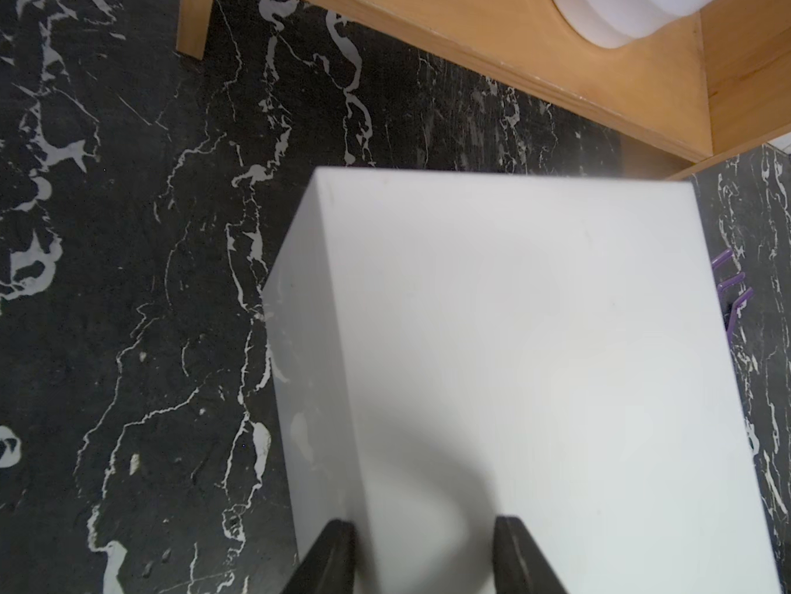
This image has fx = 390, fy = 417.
**Question:** Is the drawer at pixel (516,371) within a radius of 90mm around the gripper fingertips? Return a boolean.
**Answer:** True

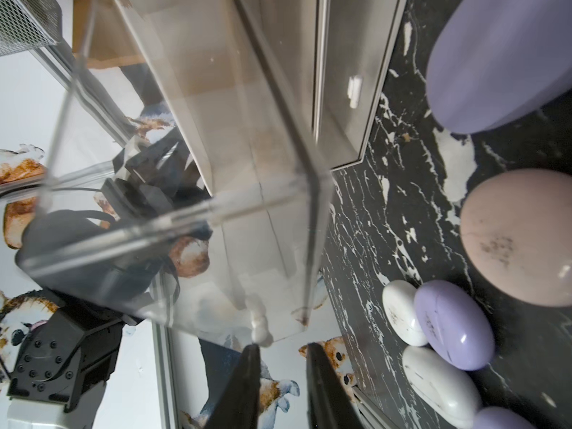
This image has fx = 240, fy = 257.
**Question:** Is the bluetooth earphones within a radius of 40mm around the gripper fingertips? Return a boolean.
**Answer:** False

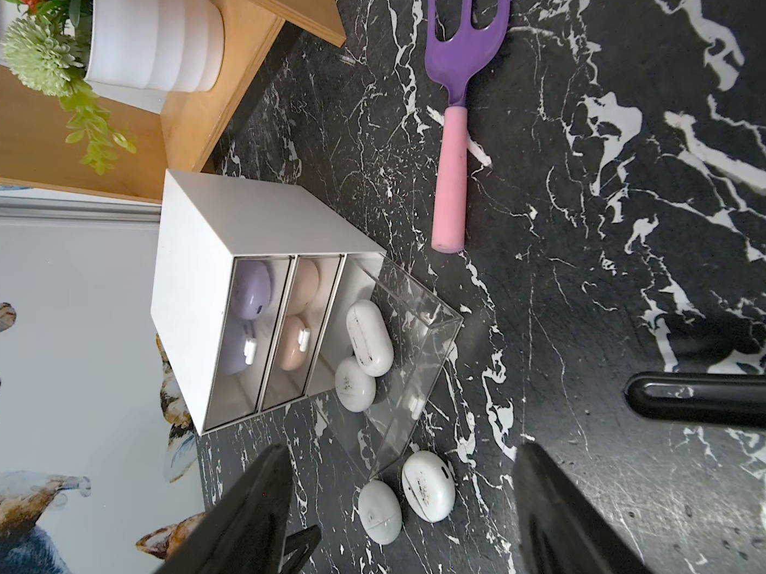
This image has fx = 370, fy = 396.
**Question:** Is the purple-and-pink toy fork at pixel (455,93) within a radius of 100mm around the gripper fingertips? Return a boolean.
**Answer:** False

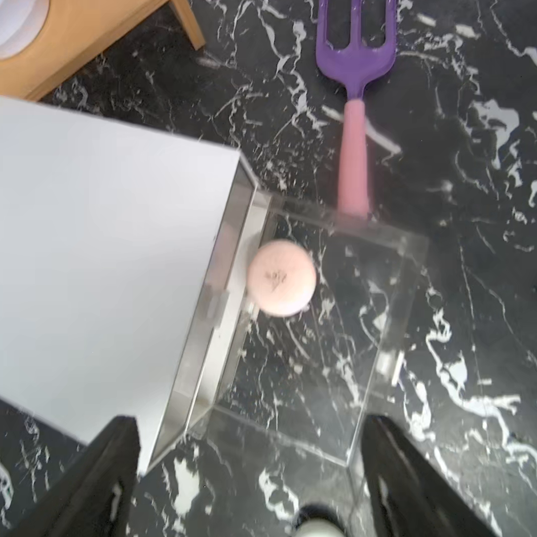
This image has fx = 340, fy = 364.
**Question:** Is the purple-and-pink toy fork within a radius of 580mm around the gripper fingertips? Return a boolean.
**Answer:** True

